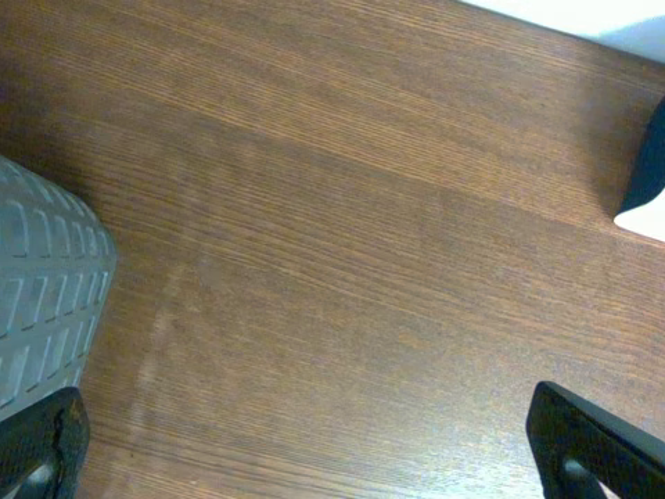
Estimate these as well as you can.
- The point at 178,200 is how far from the point at 493,216? [inches] Digits only.
= 10.0
- distance from camera to the point at 586,129? [inches] Digits only.
= 14.8
- At what distance from the camera does the point at 270,196 appear? [inches] Digits only.
= 14.0
- Depth reading at the point at 493,216? [inches] Digits only.
= 14.6
- Distance of the point at 132,36 from the lens? [inches] Digits only.
= 13.8
- What depth would a depth sensor at the camera report for the point at 438,190? [inches] Digits only.
= 14.4
- Are the camera and the point at 178,200 less than 7 inches apart? Return a boolean.
= False
- Kindly provide the distance between the point at 513,448 and the point at 586,129. [inches] Digits only.
= 10.5
